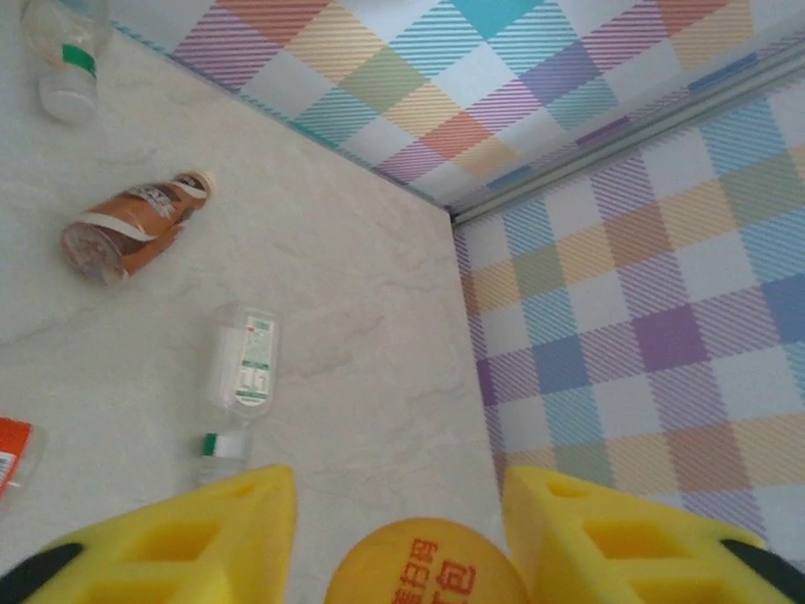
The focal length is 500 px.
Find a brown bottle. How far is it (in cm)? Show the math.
Position in the image: (116, 238)
Endpoints: (123, 192), (160, 252)
Size in the image = sqrt((160 - 123)**2 + (252 - 192)**2) = 70 px
Actual size ~ 5.5 cm
Distance from the camera = focal length * actual size / size in the image = 500 * 5.5 / 70 = 39.3 cm
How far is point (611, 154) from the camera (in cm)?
82.7
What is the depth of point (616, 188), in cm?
83.7
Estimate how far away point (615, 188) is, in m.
0.84
